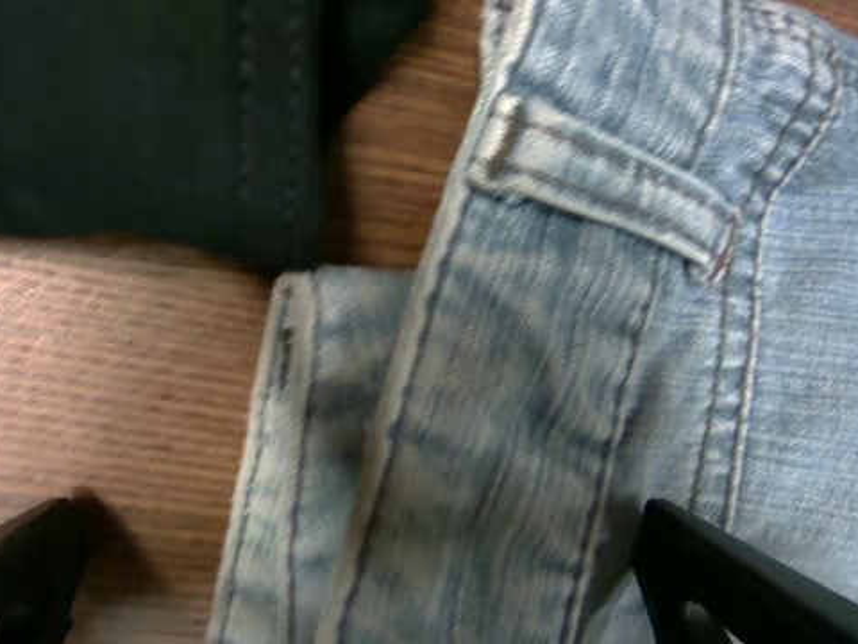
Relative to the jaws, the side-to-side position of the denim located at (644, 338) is 5.3cm to the right.
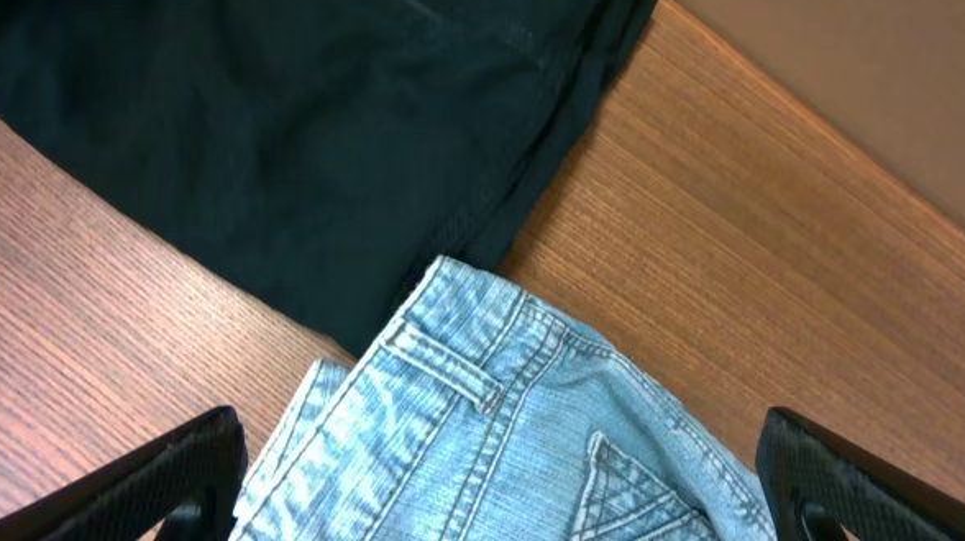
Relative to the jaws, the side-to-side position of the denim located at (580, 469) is 3.1cm to the right.
